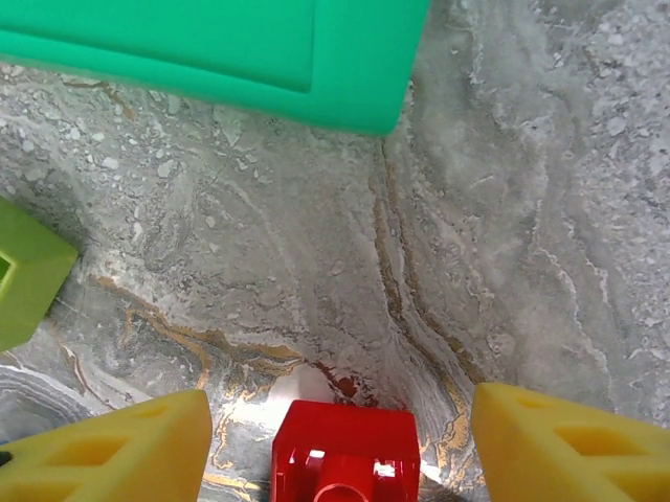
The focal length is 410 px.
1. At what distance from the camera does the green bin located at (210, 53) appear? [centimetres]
It's about 6.7 centimetres away.
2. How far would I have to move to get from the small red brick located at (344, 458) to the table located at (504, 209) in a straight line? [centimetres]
Around 6.8 centimetres.
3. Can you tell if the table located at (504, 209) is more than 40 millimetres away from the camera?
Yes
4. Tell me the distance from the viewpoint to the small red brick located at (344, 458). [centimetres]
That's 8.8 centimetres.
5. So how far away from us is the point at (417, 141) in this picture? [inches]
Looks like 3.9 inches.
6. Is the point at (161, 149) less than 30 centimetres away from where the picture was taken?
Yes
